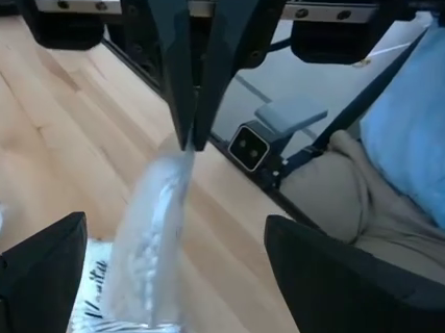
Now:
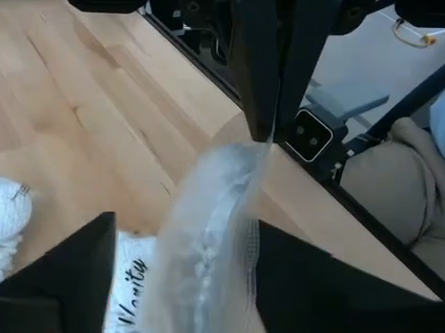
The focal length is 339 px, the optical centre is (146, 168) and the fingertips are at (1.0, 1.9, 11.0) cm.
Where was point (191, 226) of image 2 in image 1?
[141, 219]
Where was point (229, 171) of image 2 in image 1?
[167, 175]
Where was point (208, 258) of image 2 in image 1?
[155, 241]
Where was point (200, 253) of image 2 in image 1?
[148, 238]
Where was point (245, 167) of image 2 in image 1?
[174, 171]
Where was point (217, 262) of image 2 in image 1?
[160, 245]
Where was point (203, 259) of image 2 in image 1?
[151, 243]
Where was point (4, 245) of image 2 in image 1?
out of view
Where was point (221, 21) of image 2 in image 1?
[155, 60]
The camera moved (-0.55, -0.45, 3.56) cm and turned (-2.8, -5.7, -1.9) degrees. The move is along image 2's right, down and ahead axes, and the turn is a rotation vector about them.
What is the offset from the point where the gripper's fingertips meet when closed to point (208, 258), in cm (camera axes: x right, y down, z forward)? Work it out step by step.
Same point in image 1: (155, 241)
Lens distortion: small
Without the rotation = (155, 241) rotated by (2.8, 5.7, 1.9) degrees = (187, 225)
Disparity in y = 225 - 258 = -33 px
Pixels from centre = 225 - 168 = 57 px
Depth = (focal length * move down - pixels from centre * move ahead) / disparity = (339 * (-0.45) - 57 * 3.56) / (-33) = (-152.55 - 202.92) / (-33) = -355.47 / (-33) = 10.8 cm
Right of the camera = (x - centre x) * depth / focal length = (208 - 146) * 10.8 / 339 = 2.0 cm
Down from the camera = (y - centre y) * depth / focal length = (258 - 168) * 10.8 / 339 = 2.9 cm
Offset = (right, down, depth) - fingertips = (2.0, 2.9, 10.8) - (1.0, 1.9, 11.0) = (1.0, 1.0, -0.2) cm
Is that point where the fingertips would close? yes
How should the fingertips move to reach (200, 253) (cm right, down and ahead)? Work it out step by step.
Same point in image 1: (148, 238)
Lens distortion: small
Without the rotation = (148, 238) rotated by (2.8, 5.7, 1.9) degrees = (180, 222)
Disparity in y = 222 - 253 = -31 px
Pixels from centre = 222 - 168 = 54 px
Depth = (focal length * move down - pixels from centre * move ahead) / disparity = (339 * (-0.45) - 54 * 3.56) / (-31) = (-152.55 - 192.24) / (-31) = -344.79 / (-31) = 11.1 cm
Right of the camera = (x - centre x) * depth / focal length = (200 - 146) * 11.1 / 339 = 1.8 cm
Down from the camera = (y - centre y) * depth / focal length = (253 - 168) * 11.1 / 339 = 2.8 cm
Offset = (right, down, depth) - fingertips = (1.8, 2.8, 11.1) - (1.0, 1.9, 11.0) = (0.8, 0.9, 0.1) cm
Is that point where the fingertips would close? yes
